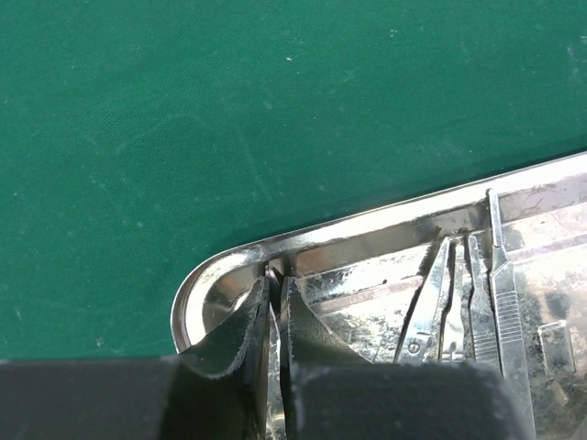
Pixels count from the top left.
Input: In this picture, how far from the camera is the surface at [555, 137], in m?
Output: About 0.135 meters.
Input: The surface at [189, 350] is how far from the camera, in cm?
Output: About 7.9 centimeters.
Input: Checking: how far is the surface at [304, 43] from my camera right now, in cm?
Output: About 13.1 centimeters.
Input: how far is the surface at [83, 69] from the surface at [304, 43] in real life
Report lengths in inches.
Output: About 3.4 inches.
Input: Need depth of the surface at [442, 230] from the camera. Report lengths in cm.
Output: About 14.2 centimeters.
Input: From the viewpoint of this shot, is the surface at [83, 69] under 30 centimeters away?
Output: Yes.
